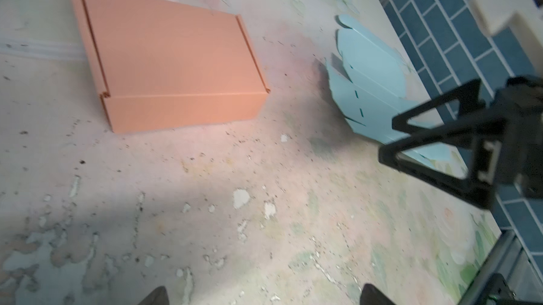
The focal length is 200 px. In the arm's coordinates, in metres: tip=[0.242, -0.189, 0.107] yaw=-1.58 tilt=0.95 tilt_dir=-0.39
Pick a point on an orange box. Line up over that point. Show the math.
Orange box: at (177, 72)
Where the gripper would land: (207, 283)
Error right in the picture ~ -0.052 m
Error up in the picture ~ 0.161 m
Picture right, in the arm's axes = (cos(yaw), sin(yaw)) = (cos(-1.58), sin(-1.58)) = (-0.009, -1.000)
Picture up, in the arm's axes = (-sin(yaw), cos(yaw)) = (1.000, -0.009)
Move = error right * picture right + error up * picture up = -0.052 * (-0.009, -1.000) + 0.161 * (1.000, -0.009) = (0.161, 0.051) m
Goal = tip + move = (0.242, -0.189) + (0.161, 0.051) = (0.403, -0.138) m
Length of the move = sqrt(0.161**2 + 0.051**2) = 0.169 m
Lined up already (within 0.02 m)? 0.169 >= 0.02, so no
